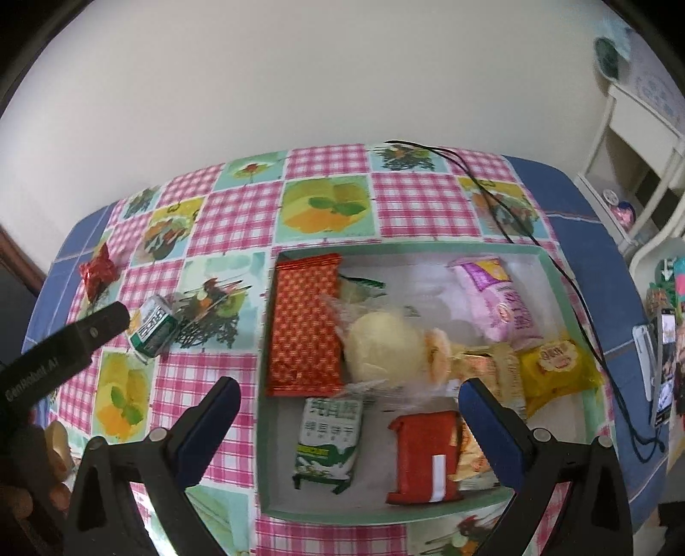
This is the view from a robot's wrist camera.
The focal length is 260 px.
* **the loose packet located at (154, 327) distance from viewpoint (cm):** 21.4
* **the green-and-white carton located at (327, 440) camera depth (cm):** 16.3
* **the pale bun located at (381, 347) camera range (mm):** 176
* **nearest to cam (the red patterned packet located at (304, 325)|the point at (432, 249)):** red patterned packet located at (304, 325)
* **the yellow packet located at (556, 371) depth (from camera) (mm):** 150
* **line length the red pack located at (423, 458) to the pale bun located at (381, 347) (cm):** 8.6
